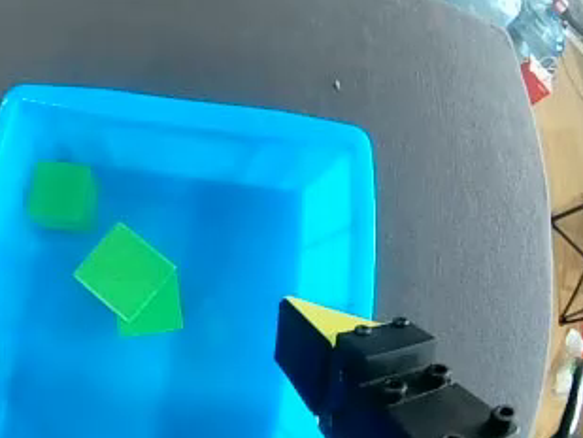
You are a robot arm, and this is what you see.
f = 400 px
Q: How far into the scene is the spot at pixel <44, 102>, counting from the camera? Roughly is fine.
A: roughly 138 mm
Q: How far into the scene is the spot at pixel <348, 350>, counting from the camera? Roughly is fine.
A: roughly 87 mm
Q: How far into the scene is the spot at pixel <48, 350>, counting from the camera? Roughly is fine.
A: roughly 175 mm
